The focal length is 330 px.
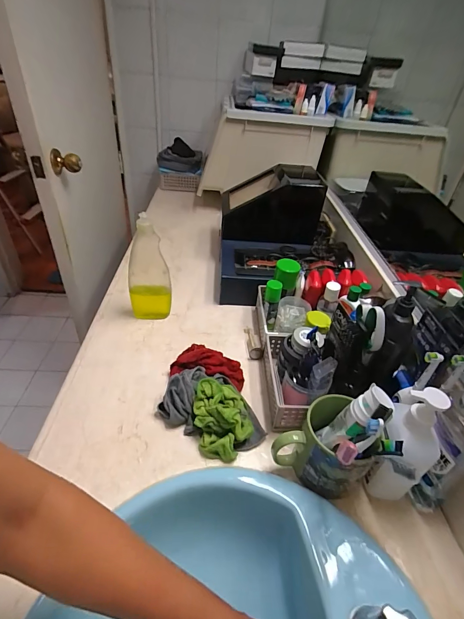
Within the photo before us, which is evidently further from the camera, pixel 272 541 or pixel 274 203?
pixel 274 203

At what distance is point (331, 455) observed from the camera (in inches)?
16.46

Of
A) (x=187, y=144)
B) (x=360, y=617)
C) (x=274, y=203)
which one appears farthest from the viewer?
(x=187, y=144)

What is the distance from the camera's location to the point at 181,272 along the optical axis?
921 millimetres

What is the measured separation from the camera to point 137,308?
0.736m

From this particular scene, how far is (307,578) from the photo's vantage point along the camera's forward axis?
16.42 inches

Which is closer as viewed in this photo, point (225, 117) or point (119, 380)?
point (119, 380)

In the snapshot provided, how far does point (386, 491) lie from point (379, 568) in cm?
10.0

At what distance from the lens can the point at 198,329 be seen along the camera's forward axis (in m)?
0.732

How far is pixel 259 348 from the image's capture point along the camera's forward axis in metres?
0.674

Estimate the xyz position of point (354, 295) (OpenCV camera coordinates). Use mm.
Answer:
(252, -29, 677)

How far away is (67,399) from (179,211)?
87.5 cm

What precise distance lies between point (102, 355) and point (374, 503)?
53.8cm

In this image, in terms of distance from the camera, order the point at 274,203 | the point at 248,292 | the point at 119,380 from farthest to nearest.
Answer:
the point at 274,203
the point at 248,292
the point at 119,380

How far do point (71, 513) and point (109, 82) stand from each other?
69.71 inches

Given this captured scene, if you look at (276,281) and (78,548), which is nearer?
(78,548)

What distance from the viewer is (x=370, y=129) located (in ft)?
3.713

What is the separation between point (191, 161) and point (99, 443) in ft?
4.016

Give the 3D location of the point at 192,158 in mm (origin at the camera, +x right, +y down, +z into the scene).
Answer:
(-169, -645, 1405)

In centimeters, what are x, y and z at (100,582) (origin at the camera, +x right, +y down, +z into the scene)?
(-10.7, 22.3, 26.8)

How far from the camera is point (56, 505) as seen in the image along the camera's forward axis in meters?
0.272

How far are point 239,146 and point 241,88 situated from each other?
1.292 ft

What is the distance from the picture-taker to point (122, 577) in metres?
0.273
